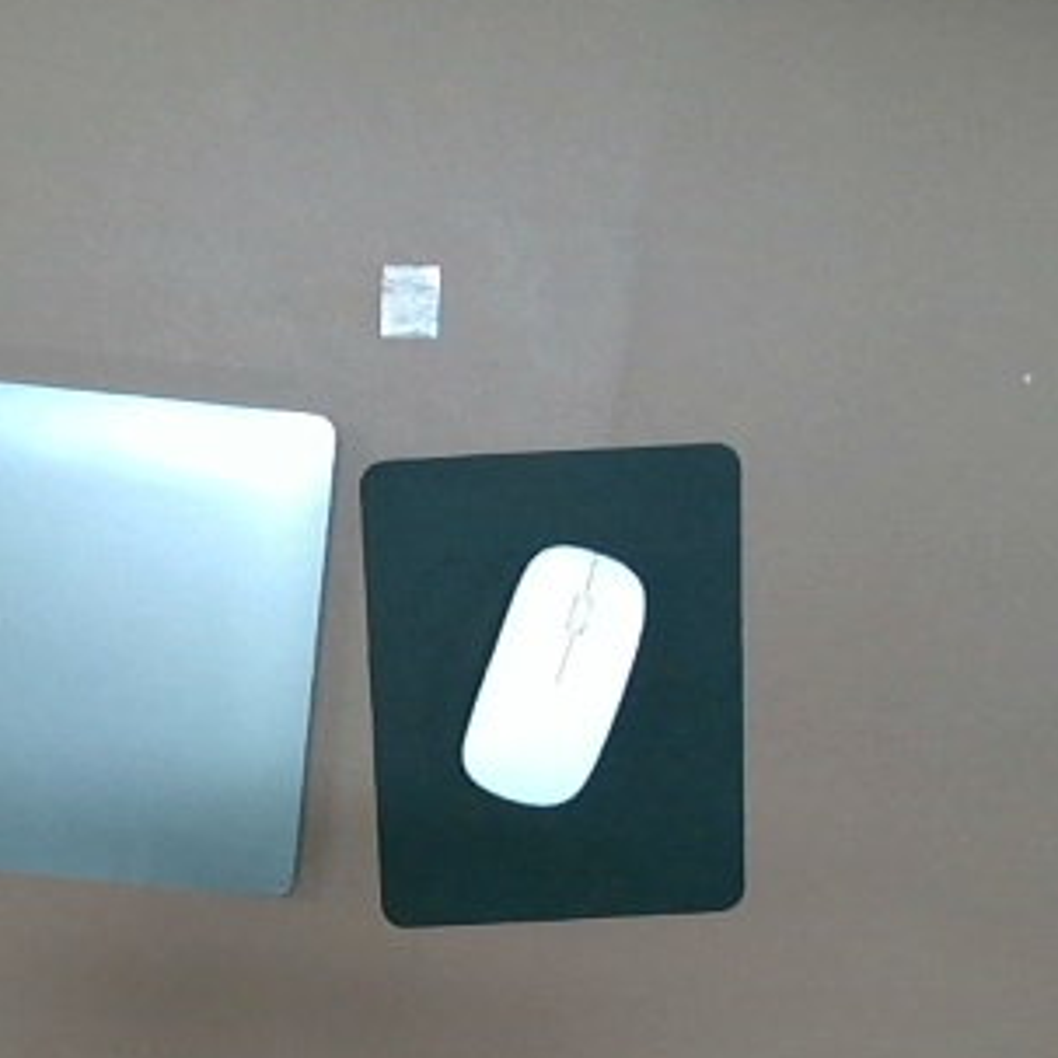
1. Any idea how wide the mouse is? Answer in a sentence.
The real width of the mouse is roughly 5.8 cm.
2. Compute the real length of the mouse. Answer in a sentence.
The real-world length of the mouse comes to approximately 11.4 cm.
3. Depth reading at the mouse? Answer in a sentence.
The depth of the mouse is 59.0 cm.
